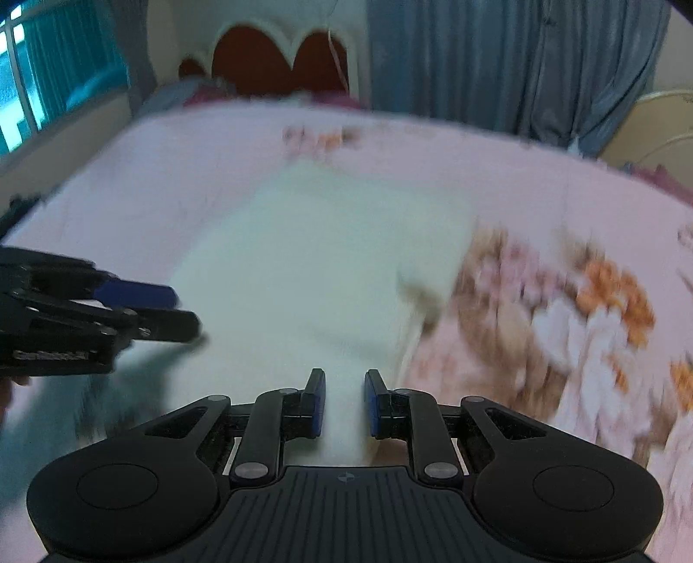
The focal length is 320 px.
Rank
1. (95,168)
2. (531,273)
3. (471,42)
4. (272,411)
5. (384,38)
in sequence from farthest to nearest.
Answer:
(384,38), (471,42), (95,168), (531,273), (272,411)

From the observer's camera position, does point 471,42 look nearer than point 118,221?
No

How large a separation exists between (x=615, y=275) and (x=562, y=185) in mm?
164

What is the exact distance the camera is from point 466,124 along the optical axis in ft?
4.297

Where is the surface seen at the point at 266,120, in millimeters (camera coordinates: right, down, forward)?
(-144, -312, 486)

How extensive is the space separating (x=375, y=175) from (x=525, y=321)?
0.767 feet

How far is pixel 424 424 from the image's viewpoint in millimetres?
73

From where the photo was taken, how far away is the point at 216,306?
0.570 feet

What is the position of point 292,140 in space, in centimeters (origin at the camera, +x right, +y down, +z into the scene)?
(-8.1, -22.5, 41.4)

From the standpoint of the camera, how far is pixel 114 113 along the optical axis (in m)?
1.445

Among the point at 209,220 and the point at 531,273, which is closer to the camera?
the point at 531,273

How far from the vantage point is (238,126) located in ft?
1.590

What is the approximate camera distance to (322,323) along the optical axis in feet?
0.542

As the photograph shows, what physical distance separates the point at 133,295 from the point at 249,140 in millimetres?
367

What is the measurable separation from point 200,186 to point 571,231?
1.469 ft

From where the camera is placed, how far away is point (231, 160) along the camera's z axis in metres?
0.410

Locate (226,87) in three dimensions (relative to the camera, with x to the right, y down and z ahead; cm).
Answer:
(-75.3, -130.5, 156.7)

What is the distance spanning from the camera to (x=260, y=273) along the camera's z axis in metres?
0.189

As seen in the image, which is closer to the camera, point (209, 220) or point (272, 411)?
point (272, 411)

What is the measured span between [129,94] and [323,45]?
1.362 meters

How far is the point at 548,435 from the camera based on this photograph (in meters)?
0.060

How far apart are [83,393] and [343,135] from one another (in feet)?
1.425

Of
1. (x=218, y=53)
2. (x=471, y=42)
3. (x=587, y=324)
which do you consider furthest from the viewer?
(x=218, y=53)
